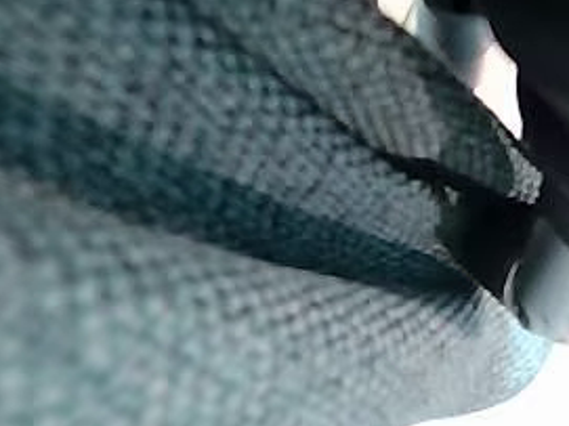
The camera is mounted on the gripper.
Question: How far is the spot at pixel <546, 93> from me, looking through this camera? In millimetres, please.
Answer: 64 millimetres

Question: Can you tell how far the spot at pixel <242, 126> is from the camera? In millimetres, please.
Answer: 74 millimetres

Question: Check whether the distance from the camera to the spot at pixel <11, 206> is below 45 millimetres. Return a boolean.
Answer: false

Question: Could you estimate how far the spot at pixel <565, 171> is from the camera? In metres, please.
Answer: 0.068 metres

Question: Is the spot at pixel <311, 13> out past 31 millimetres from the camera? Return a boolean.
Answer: true

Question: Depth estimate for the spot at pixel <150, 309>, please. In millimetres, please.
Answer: 67 millimetres

